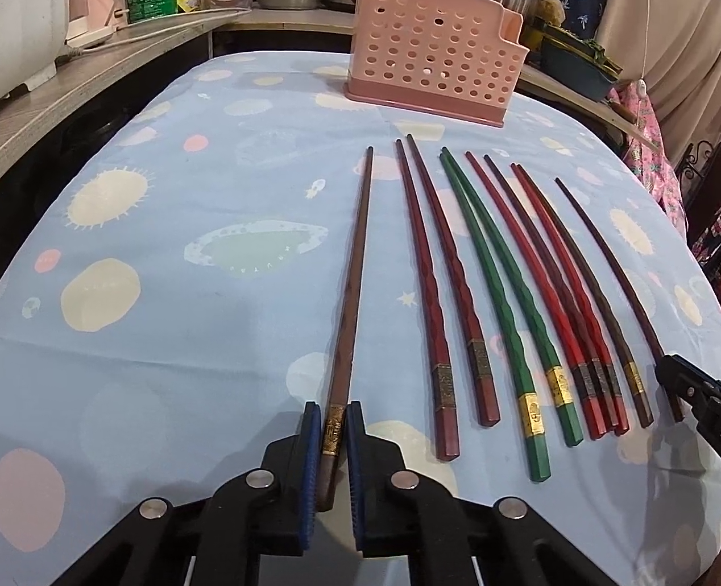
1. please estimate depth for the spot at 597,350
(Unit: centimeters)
About 16.9cm.
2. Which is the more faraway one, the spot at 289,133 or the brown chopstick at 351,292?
The spot at 289,133.
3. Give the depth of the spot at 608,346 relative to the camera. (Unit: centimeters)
About 17.7cm.
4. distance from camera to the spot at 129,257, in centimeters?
About 15.9cm.
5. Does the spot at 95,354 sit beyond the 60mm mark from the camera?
Yes.
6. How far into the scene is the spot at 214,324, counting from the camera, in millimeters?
About 144mm.
